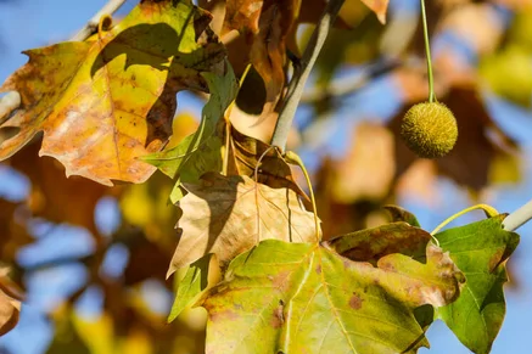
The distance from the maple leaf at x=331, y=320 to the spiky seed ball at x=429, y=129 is 0.129 m.
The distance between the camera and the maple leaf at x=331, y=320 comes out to 0.733 m.
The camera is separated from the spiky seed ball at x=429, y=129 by 0.793 m.
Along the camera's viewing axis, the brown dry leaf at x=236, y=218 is 0.746 m out.
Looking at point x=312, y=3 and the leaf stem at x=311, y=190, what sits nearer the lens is the leaf stem at x=311, y=190.
